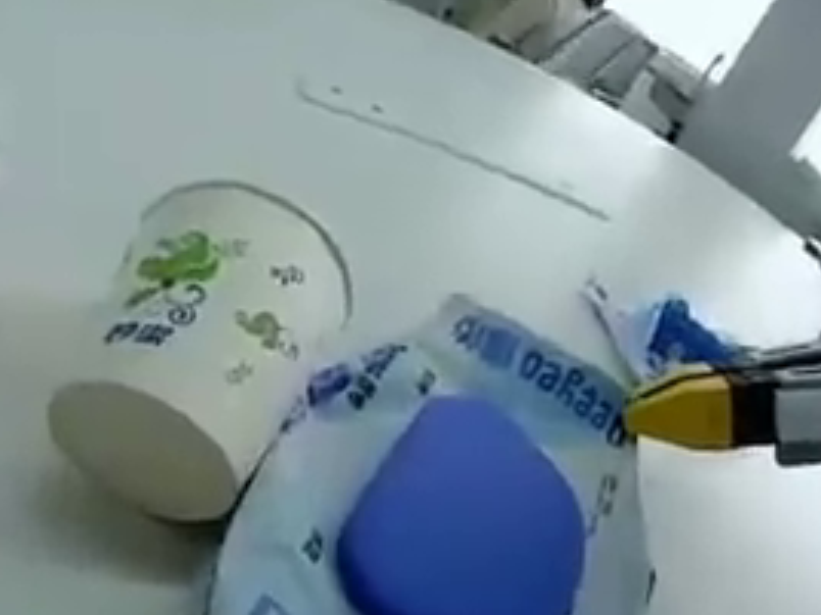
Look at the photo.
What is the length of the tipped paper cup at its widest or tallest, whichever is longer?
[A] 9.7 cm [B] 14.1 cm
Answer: [A]
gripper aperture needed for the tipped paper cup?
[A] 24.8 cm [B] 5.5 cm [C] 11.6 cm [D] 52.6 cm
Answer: [B]
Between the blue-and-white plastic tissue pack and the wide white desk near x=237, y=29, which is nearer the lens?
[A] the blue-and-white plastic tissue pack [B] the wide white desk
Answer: [A]
